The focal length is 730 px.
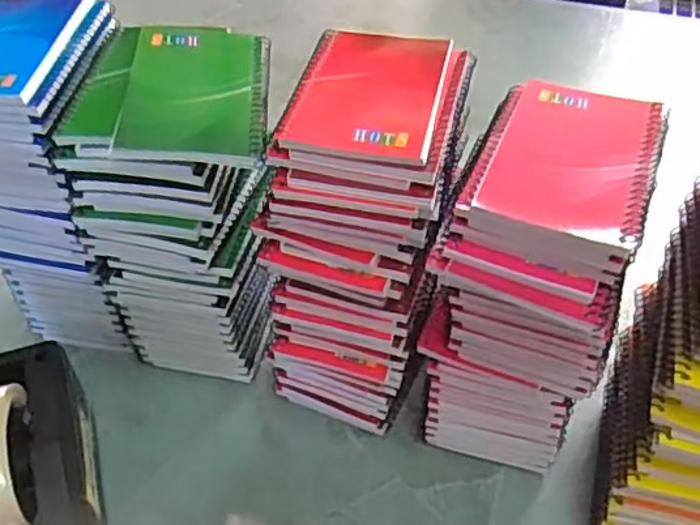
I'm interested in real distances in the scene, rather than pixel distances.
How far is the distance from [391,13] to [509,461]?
74.5 centimetres

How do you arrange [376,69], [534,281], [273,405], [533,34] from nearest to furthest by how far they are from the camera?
[534,281]
[376,69]
[273,405]
[533,34]

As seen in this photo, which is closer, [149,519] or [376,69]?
[376,69]

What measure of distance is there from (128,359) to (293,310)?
20.6 centimetres

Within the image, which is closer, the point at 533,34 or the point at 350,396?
the point at 350,396

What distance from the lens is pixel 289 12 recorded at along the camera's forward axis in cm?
107.5

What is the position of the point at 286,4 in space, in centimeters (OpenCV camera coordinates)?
(-9.4, -38.4, 108.6)

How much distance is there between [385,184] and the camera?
399 millimetres

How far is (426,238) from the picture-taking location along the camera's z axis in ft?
1.361

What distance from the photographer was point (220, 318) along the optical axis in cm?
53.1

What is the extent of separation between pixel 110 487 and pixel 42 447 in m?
0.090

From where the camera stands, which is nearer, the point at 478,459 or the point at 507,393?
the point at 507,393

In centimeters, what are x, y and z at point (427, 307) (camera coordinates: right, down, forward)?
(5.0, 2.9, 46.9)

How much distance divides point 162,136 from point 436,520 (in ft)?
1.023

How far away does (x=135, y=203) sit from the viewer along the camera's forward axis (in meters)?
0.461

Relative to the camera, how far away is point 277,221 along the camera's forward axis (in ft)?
1.408

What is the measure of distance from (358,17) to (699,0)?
1920mm

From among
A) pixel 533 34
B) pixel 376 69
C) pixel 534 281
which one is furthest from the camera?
pixel 533 34

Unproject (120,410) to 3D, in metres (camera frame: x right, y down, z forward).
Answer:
(-0.180, 0.116, 0.573)

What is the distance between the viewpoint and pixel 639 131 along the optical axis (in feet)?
1.371

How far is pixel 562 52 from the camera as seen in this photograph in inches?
41.85

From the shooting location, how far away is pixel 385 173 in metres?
0.397

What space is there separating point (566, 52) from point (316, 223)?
0.777m
